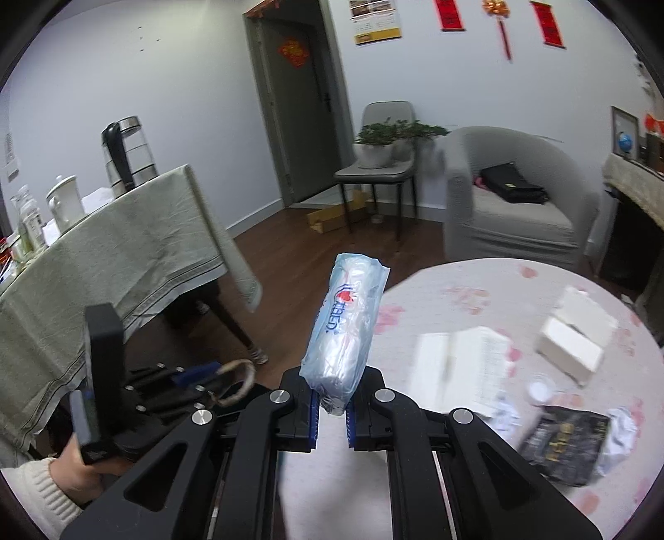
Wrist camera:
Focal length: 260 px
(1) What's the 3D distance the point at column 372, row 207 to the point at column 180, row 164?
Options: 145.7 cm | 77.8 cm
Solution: 145.7 cm
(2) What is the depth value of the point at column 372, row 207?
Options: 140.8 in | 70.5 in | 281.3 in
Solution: 70.5 in
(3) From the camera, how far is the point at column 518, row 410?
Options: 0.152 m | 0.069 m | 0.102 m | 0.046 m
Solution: 0.152 m
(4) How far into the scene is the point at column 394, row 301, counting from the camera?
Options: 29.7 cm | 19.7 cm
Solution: 29.7 cm
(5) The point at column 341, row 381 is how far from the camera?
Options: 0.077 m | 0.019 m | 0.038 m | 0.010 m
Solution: 0.077 m
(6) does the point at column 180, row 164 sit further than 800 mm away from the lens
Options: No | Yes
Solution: Yes
